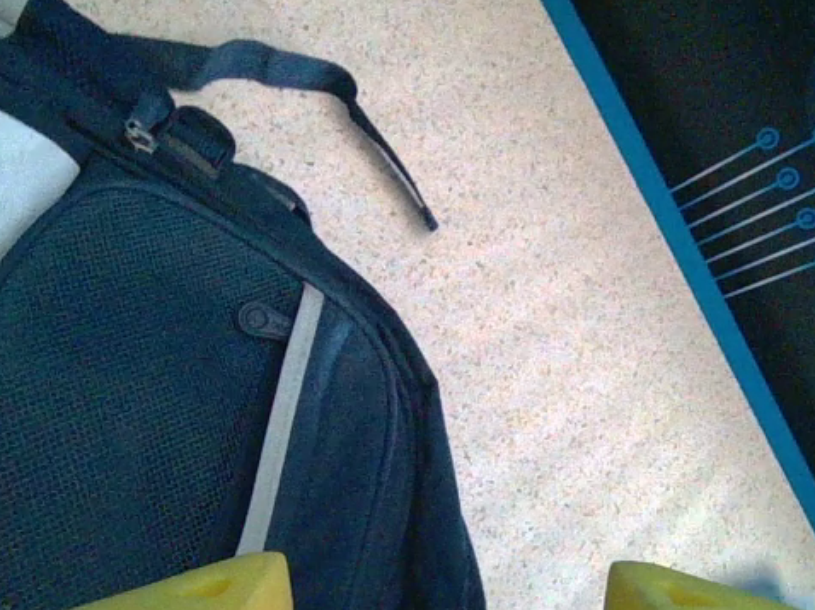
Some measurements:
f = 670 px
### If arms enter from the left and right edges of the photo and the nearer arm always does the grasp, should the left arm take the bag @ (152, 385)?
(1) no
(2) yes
(2)

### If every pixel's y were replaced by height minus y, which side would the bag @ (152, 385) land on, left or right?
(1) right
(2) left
(2)

